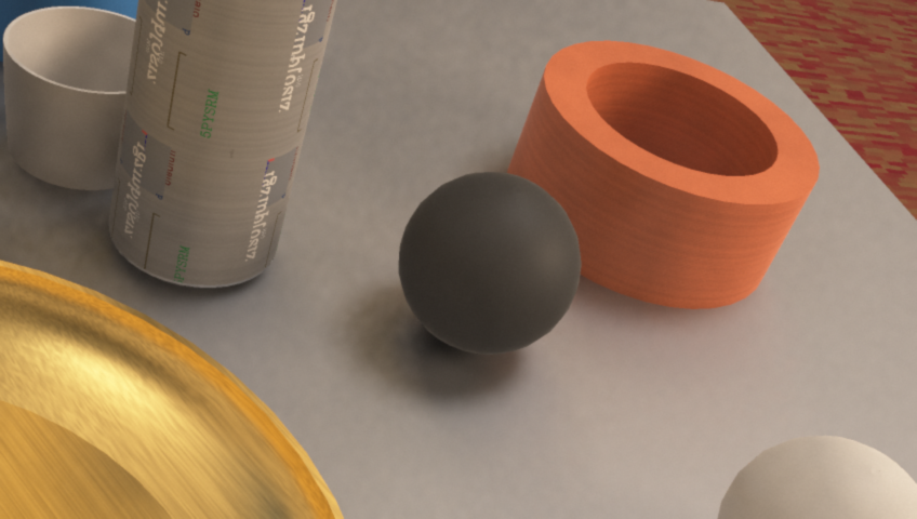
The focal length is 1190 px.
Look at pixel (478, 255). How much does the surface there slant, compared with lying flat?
approx. 51 degrees
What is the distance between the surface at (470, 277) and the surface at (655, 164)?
approx. 9.9 centimetres
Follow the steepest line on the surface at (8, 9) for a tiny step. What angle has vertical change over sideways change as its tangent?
approx. 78 degrees
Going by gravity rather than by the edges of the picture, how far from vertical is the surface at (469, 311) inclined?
approx. 0 degrees
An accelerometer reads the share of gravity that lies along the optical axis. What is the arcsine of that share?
approx. 35 degrees
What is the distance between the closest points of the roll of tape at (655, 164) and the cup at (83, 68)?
approx. 13.0 centimetres
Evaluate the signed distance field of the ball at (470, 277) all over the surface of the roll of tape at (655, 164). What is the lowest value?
approx. 3.4 centimetres
